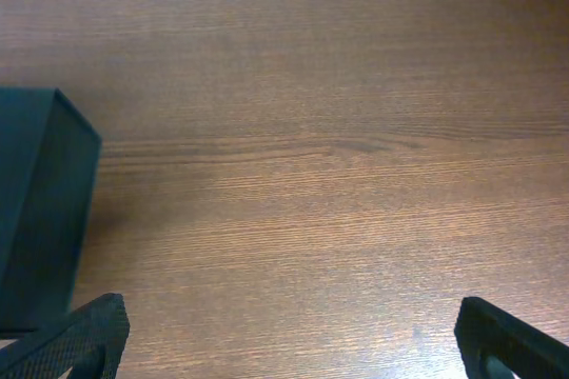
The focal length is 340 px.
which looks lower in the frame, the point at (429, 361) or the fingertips the point at (429, 361)
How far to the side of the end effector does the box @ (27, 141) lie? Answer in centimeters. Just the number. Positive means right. -19.4
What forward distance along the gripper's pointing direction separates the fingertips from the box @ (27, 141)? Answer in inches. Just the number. 6.6
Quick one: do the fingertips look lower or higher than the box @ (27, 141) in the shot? lower
